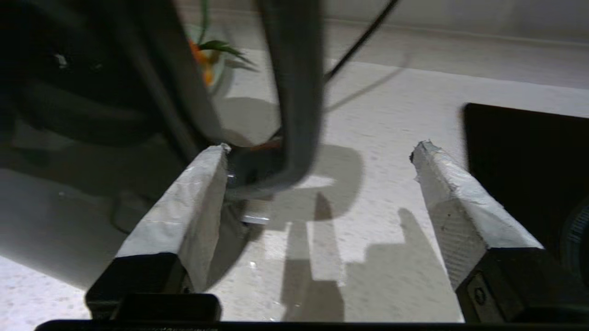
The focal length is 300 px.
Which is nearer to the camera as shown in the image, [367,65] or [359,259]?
[359,259]

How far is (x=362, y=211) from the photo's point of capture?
0.910 ft

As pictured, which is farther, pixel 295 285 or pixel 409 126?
pixel 409 126

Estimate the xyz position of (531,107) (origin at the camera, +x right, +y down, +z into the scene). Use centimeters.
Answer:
(27.5, -7.2, 34.5)

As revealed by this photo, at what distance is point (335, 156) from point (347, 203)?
0.057 m

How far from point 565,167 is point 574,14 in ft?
0.487

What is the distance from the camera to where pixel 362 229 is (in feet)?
0.873

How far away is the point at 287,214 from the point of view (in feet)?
0.907

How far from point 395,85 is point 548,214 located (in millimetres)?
211

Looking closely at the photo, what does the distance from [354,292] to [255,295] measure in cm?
7.8

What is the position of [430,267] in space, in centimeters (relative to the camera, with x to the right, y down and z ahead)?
(11.2, 8.1, 24.5)

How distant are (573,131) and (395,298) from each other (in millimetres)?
281

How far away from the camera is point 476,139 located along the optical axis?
323mm

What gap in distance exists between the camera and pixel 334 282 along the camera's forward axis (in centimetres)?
24.0

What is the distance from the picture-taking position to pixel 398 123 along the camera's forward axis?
341mm

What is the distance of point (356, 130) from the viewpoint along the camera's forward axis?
33.7 cm

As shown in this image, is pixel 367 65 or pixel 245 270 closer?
pixel 245 270

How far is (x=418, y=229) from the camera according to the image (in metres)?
0.264

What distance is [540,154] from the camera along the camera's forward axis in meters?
0.308

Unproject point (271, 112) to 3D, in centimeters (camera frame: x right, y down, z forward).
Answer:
(-2.9, -6.8, 35.9)

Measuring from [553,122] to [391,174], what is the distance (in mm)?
202
